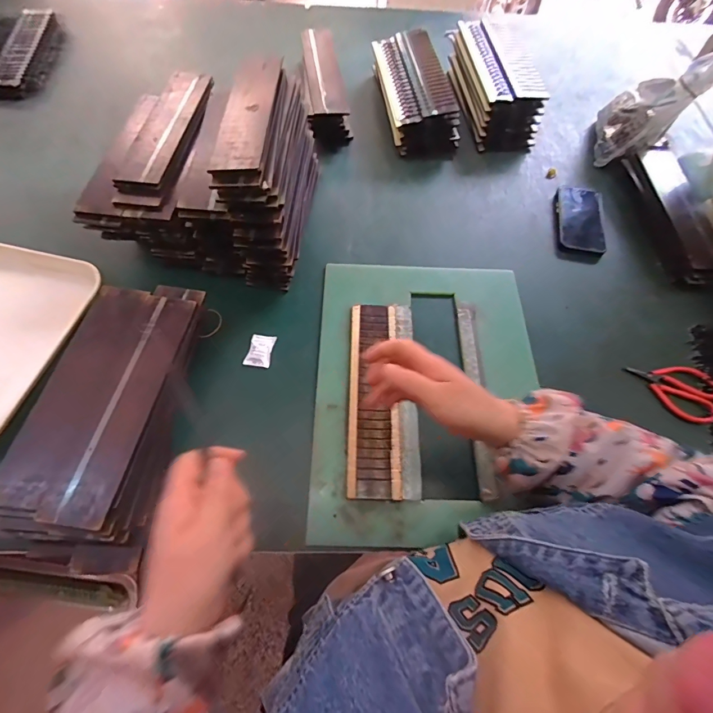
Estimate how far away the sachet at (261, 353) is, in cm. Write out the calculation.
Edges: (264, 335), (255, 367)
Physical size ~ 4.6 cm
Size in pixels = sqrt((264 - 255)**2 + (367 - 335)**2) = 33 px
Focal length ~ 370 px
Depth = focal length * physical size / size in pixels = 370 * 4.6 / 33 = 51.6 cm
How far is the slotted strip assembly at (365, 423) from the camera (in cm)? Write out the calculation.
Edges: (373, 305), (373, 501)
Physical size ~ 25.5 cm
Size in pixels = 501 - 305 = 196 px
Depth = focal length * physical size / size in pixels = 370 * 25.5 / 196 = 48.1 cm
